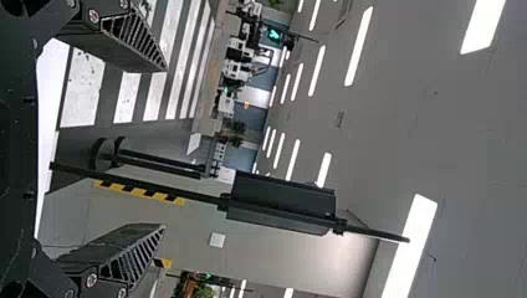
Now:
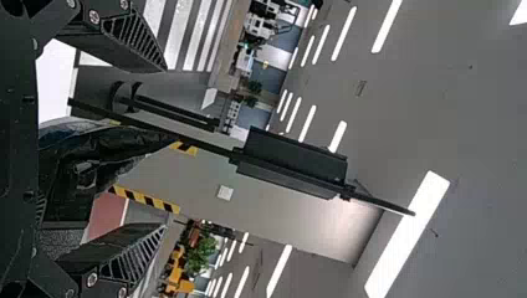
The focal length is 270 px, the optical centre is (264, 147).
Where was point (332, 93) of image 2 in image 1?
[313, 127]
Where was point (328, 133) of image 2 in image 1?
[314, 166]
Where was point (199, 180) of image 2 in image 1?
[189, 230]
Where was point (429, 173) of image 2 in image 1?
[416, 196]
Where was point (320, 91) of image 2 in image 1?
[302, 125]
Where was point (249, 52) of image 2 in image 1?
[229, 95]
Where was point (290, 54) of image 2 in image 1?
[269, 92]
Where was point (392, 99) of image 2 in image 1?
[370, 128]
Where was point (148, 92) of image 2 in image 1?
[132, 146]
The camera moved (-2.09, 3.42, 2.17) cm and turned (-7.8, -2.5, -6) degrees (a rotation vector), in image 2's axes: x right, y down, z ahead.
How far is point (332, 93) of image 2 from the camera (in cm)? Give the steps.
Match in image 1: (313, 127)
Lens distortion: small
With the camera's turn undone = (313, 127) rotated by (7.8, 2.5, 6) degrees = (330, 95)
Disparity in x = 330 - 332 = -2 px, too small to triangulate
Depth by eye: about 528.6 cm
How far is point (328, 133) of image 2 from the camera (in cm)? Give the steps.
Match in image 1: (314, 166)
Lens distortion: small
With the camera's turn undone = (314, 166) rotated by (7.8, 2.5, 6) degrees = (326, 135)
Disparity in x = 326 - 328 = -2 px, too small to triangulate
Depth by eye: about 477.3 cm
